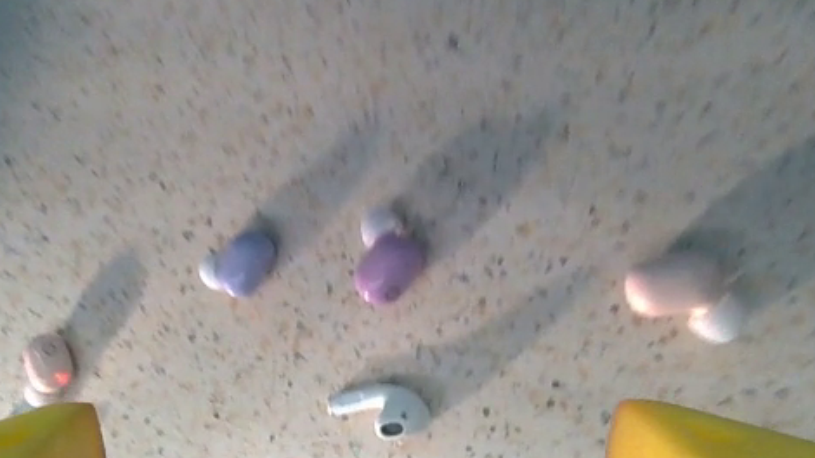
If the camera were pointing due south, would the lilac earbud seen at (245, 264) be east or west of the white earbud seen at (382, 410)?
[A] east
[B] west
A
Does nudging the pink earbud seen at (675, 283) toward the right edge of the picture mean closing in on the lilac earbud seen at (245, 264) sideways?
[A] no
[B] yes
A
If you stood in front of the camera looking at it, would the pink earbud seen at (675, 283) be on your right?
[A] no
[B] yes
A
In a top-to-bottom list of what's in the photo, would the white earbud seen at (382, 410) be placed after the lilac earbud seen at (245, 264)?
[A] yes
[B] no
A
